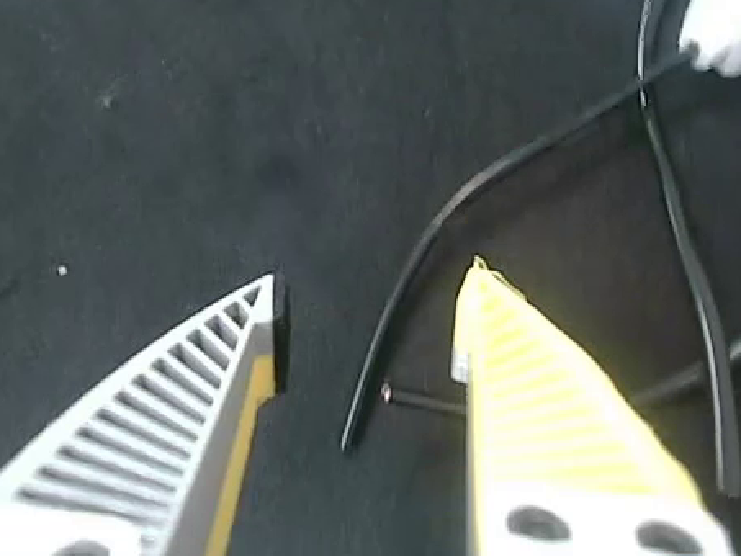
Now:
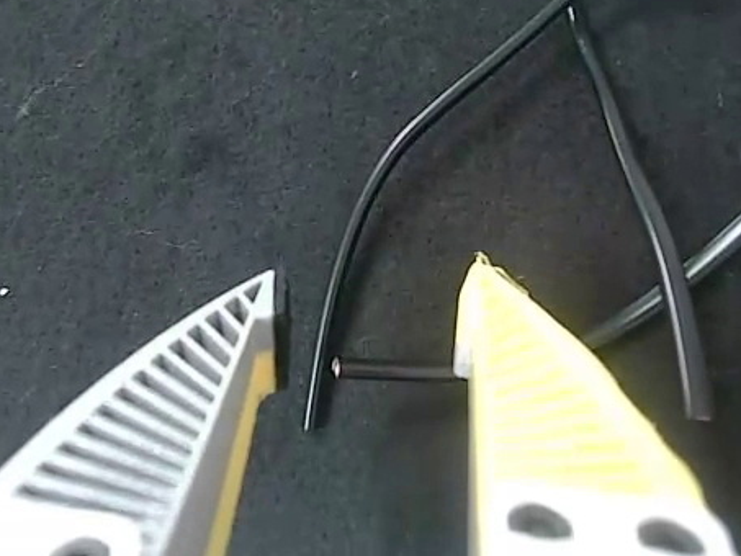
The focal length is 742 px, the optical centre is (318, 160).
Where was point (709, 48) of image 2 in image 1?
out of view
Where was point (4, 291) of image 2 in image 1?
[62, 269]
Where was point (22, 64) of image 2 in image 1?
[107, 52]
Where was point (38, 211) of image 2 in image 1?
[105, 196]
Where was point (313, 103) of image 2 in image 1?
[385, 136]
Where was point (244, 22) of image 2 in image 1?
[328, 47]
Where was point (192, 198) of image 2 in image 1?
[257, 208]
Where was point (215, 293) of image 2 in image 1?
hidden
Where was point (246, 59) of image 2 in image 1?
[325, 84]
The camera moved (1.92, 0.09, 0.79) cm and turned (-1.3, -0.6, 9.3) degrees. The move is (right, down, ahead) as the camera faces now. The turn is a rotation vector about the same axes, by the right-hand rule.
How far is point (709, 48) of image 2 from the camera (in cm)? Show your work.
In image 1: out of view, so can't triangulate
Depth ≈ 17.0 cm
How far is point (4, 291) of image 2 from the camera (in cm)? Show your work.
In image 1: (62, 269)
Lens distortion: small
With the camera's turn undone = (62, 269) rotated by (1.3, 0.6, -9.3) degrees = (91, 291)
Shift in x = 91 − 4 = 87 px
Pixels from centre = 91 − 318 = -227 px
Depth = (focal length × move right − pixels from centre × move ahead) ÷ shift = (742 × 1.92 − (-227) × 0.79) ÷ 87 = (1424.64 − (-179.33)) ÷ 87 = 1603.97 ÷ 87 = 18.4 cm
